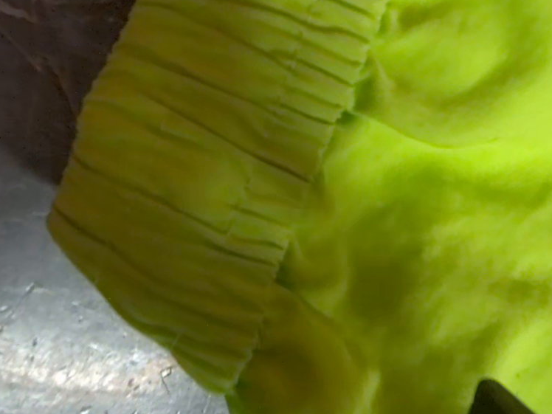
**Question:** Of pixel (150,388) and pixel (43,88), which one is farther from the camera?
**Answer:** pixel (150,388)

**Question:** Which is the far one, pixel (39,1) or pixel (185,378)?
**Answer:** pixel (185,378)

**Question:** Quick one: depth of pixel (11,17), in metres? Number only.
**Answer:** 0.101

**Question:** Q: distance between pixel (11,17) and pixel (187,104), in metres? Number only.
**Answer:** 0.048

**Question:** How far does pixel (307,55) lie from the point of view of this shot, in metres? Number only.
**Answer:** 0.093

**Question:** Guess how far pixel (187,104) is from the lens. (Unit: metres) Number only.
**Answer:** 0.090

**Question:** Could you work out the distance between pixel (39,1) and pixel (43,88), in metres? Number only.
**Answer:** 0.018

